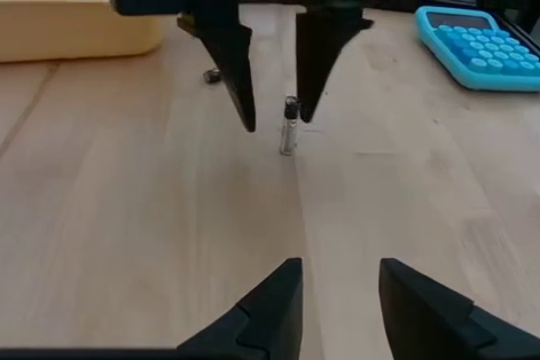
[INFO] fingertip move to the blue calculator: right 17 cm, then up 6 cm, then forward 30 cm
[INFO] the small dark cylindrical battery at 288,142 offset from fingertips: left 2 cm, then up 1 cm, then forward 17 cm
